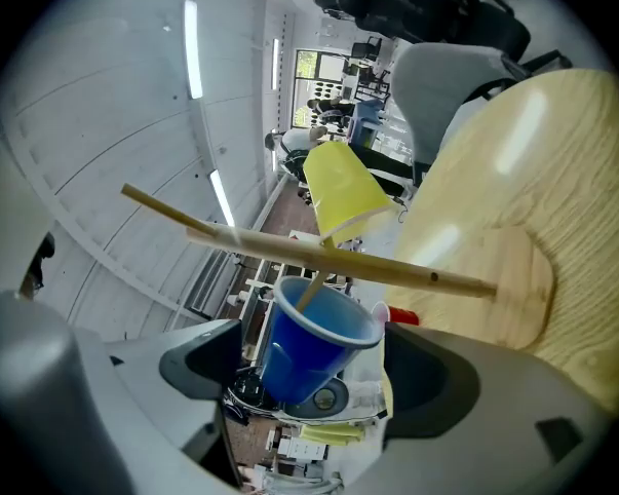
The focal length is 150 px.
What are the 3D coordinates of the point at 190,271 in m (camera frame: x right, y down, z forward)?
(-2.157, 0.440, 2.396)

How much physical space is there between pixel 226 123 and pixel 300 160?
2.225 metres

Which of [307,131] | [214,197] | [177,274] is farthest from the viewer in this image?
[214,197]

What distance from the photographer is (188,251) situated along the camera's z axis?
2.274m

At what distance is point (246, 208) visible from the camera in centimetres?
417.3

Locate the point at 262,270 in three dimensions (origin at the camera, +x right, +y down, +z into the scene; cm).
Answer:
(-101.9, 50.0, 324.9)

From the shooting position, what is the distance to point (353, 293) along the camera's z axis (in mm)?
2870

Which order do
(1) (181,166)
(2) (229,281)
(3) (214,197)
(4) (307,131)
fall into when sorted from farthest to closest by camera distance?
(2) (229,281) → (3) (214,197) → (1) (181,166) → (4) (307,131)

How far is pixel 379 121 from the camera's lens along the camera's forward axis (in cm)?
127.4

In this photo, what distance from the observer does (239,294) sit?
9.121ft

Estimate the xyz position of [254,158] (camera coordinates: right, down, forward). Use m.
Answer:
(-1.486, -2.378, 3.691)

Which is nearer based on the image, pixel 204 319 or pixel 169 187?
pixel 169 187

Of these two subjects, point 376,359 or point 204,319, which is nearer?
point 376,359

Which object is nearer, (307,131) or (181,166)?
(307,131)

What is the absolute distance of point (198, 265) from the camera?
8.558ft

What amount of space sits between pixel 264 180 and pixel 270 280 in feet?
9.938

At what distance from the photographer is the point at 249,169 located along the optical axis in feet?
12.138

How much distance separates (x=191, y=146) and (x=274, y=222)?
331.8 cm

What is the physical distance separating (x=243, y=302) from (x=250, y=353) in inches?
37.77

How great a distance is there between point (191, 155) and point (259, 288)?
2.546m

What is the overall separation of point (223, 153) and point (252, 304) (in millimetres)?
3018

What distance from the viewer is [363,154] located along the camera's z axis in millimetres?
1408

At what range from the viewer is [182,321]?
2.229 metres
